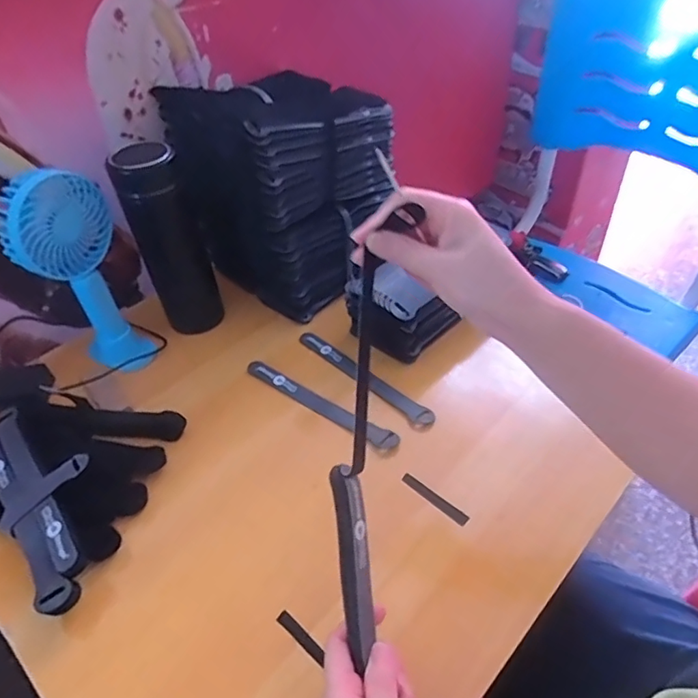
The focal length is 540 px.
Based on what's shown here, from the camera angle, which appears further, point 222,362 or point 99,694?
point 222,362

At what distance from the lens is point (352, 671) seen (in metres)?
0.329

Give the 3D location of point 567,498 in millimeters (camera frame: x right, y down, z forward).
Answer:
(212, 146, 513)

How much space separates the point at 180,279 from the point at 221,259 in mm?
126

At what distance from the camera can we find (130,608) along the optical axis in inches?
17.40

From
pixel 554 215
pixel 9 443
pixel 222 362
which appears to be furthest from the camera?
pixel 554 215

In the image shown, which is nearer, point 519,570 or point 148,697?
point 148,697

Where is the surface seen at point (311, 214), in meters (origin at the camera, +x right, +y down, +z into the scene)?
(-0.043, -0.155, 0.638)

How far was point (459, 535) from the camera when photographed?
0.560 meters

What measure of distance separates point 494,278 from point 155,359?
452mm

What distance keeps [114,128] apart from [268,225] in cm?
23.0

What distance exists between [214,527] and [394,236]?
0.316 m

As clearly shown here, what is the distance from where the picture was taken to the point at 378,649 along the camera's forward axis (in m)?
0.339

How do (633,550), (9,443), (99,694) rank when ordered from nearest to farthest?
1. (99,694)
2. (9,443)
3. (633,550)

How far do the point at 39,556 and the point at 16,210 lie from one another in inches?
12.28

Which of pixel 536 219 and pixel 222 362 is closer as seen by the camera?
pixel 222 362

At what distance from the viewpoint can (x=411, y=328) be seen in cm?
57.1

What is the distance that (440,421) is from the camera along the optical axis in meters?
0.550

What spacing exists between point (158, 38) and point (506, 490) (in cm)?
64.5

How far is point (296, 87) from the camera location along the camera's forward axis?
69.3cm

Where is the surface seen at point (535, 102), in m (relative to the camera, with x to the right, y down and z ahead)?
(0.392, -0.516, 1.154)

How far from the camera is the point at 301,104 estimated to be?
665 mm

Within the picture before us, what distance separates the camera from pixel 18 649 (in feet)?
1.330
